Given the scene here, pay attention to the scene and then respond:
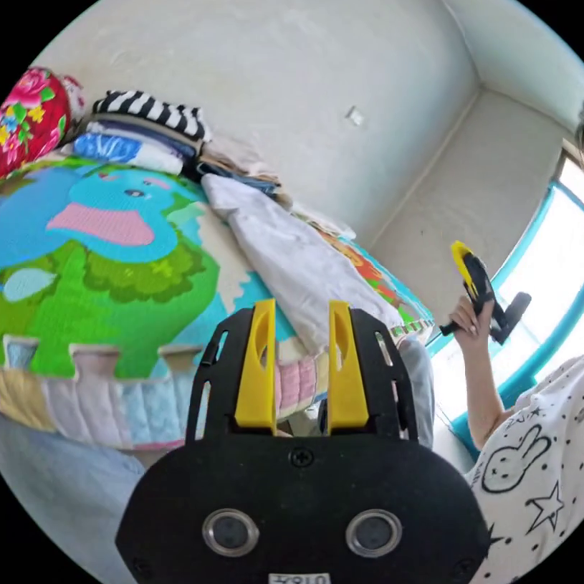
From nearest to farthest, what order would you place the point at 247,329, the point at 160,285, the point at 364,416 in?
the point at 364,416
the point at 247,329
the point at 160,285

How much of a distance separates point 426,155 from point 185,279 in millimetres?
2353

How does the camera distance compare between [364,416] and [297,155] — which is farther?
[297,155]

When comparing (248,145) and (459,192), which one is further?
(459,192)

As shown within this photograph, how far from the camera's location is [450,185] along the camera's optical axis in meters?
1.453

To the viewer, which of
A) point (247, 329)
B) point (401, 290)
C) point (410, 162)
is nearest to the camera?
point (247, 329)

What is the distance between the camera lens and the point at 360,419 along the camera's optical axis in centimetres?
5.7

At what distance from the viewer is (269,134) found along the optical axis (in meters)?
0.932

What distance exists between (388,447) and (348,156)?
63.12 inches

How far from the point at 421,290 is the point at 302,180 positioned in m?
1.442

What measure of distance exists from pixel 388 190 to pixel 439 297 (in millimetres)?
1111

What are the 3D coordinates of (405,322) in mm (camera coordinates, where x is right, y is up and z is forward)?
(337, -89, 539)

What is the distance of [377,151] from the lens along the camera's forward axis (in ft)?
4.189

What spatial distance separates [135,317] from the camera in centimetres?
16.9

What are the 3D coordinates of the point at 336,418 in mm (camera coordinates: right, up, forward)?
(14, -43, 59)

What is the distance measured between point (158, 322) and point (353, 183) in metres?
1.644

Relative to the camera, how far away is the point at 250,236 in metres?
0.384

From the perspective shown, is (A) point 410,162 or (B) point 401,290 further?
(A) point 410,162

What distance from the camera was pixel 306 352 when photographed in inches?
10.35

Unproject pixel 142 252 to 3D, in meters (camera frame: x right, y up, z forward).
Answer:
(-0.209, 0.056, 0.237)

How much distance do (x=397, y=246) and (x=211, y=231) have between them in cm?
197.5

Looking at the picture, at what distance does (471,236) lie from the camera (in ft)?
4.382

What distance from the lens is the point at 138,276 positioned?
8.10 inches
